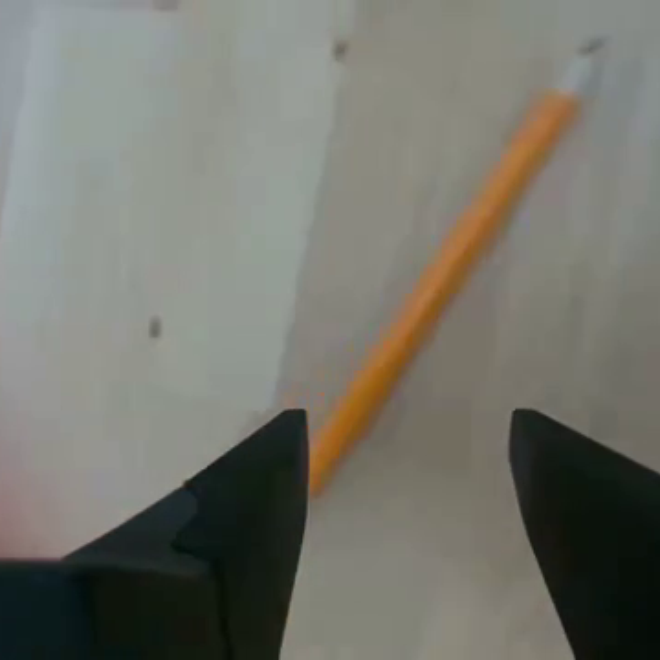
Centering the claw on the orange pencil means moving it 3 cm right and 6 cm up.
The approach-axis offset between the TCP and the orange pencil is 4 cm.
